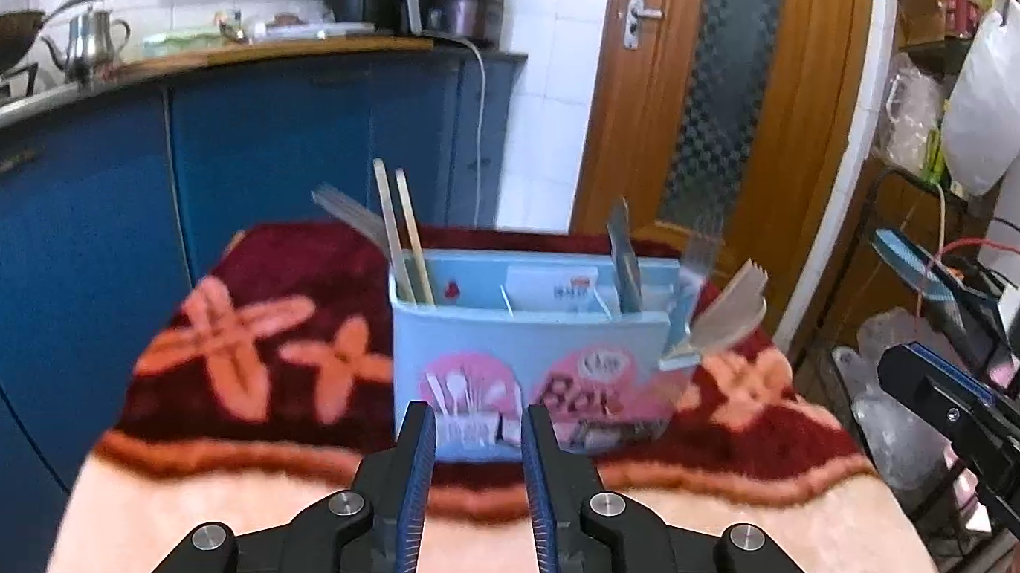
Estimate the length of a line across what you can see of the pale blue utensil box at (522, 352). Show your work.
Real size ~ 14.8 cm
Opposite edges: (393, 358), (666, 346)
Apparent size = sqrt((666 - 393)**2 + (358 - 346)**2) = 273 px
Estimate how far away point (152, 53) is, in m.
0.701
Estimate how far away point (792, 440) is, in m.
0.289
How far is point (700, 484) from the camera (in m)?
0.258
